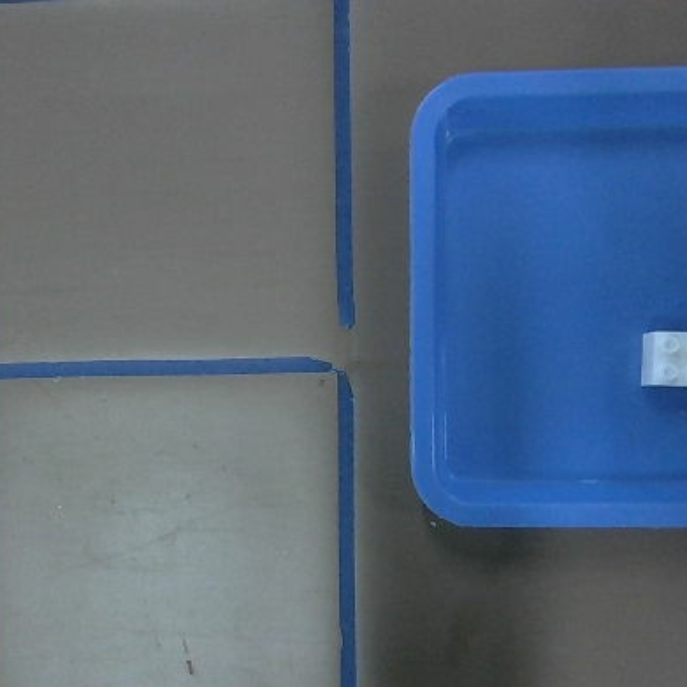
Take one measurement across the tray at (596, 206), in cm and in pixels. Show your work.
Real size ≈ 26.2 cm
Edge pixels: (617, 71), (617, 524)
Size in pixels = 524 - 71 = 453 px
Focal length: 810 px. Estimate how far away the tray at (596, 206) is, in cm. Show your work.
Distance from the camera = focal length * real size / size in pixels = 810 * 26.2 / 453 = 46.8 cm
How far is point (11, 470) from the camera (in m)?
0.534
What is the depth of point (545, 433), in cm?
50.9
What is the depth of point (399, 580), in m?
0.519
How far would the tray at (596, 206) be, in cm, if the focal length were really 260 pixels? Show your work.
Distance from the camera = focal length * real size / size in pixels = 260 * 26.2 / 453 = 15.0 cm
